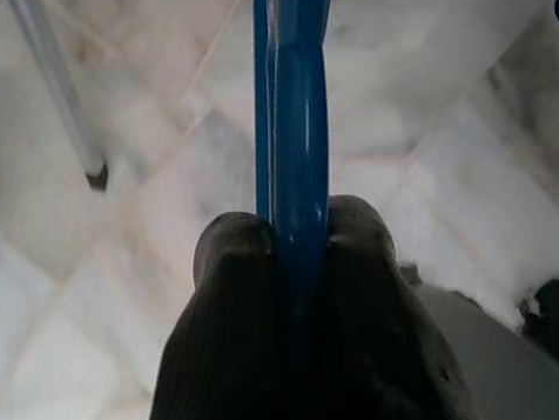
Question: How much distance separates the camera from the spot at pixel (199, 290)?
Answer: 6.8 cm.

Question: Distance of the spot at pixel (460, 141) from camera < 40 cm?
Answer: No.

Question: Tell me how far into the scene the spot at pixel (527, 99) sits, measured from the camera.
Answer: 62.6 cm.

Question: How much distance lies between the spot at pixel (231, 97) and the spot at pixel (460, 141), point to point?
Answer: 30.8 cm.

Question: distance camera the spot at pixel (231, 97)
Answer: 65.0 cm.

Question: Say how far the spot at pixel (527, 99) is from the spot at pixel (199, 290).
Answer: 66.7 cm.

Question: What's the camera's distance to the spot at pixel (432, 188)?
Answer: 63.0 cm.

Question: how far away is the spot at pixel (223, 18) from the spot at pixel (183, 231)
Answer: 30.0 cm.

